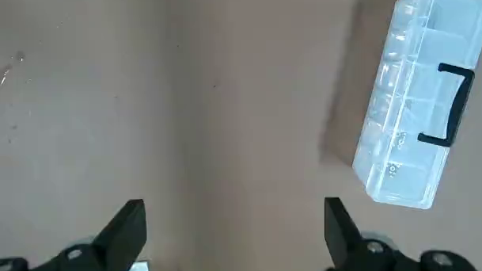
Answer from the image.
1. Measure the sideways offset of the box seen at <419, 139> from the jaws.
(a) left: 27.8 cm (b) right: 27.8 cm
b
